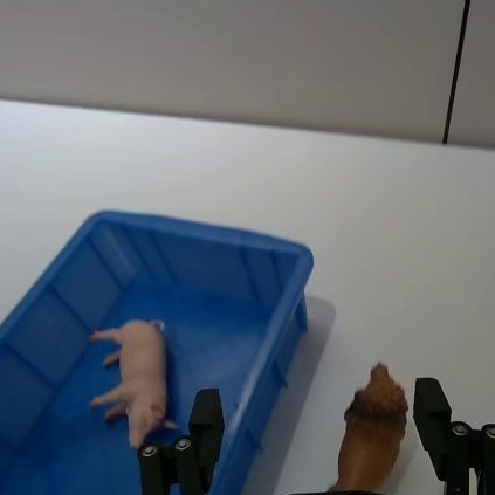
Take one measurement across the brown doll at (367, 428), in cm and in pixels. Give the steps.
True size ≈ 3.2 cm
Edge pixels: (345, 424), (404, 435)
Size in pixels = √((404 - 345)² + (435 - 424)²) = 60 px
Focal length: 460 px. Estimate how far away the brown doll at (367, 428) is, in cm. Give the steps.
Depth = focal length · true size / size in pixels = 460 · 3.2 / 60 = 24.5 cm
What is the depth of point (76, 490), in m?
0.29
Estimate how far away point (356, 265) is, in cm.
38.7
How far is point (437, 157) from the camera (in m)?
0.46
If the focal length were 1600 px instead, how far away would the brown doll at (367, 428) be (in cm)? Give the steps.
Depth = focal length · true size / size in pixels = 1600 · 3.2 / 60 = 85.3 cm
